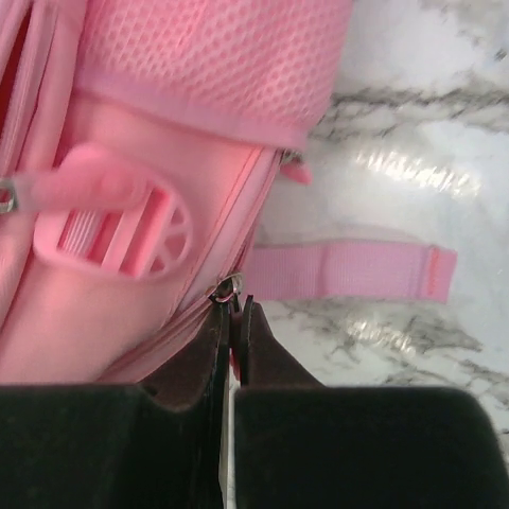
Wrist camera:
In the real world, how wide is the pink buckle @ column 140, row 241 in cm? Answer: 4.8 cm
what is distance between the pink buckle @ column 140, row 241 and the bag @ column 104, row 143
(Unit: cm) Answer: 3.2 cm
